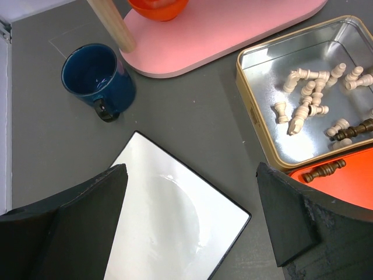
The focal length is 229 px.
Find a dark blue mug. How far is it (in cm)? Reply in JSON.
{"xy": [96, 76], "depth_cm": 38.9}
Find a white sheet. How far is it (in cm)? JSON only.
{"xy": [169, 228], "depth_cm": 31.9}
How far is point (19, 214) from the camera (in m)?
0.068
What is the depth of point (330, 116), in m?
0.335
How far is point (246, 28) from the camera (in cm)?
37.5
